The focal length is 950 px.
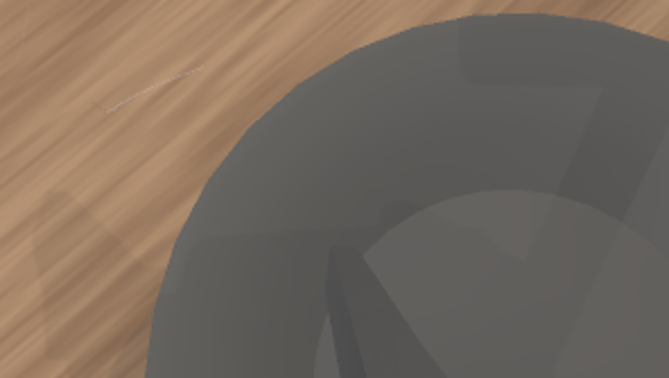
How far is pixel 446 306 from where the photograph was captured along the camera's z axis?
0.704 ft

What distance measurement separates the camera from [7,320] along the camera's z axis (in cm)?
20.0

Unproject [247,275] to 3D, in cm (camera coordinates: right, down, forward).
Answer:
(-1.8, 1.8, 19.9)

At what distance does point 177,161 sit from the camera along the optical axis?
21.5cm

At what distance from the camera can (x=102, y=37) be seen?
0.22 meters

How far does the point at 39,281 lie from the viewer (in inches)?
8.01

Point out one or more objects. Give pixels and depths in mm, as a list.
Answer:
- plate (586,306): 221 mm

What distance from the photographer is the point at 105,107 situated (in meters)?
0.21

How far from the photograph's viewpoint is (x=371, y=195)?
0.700 ft

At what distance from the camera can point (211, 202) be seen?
195 mm
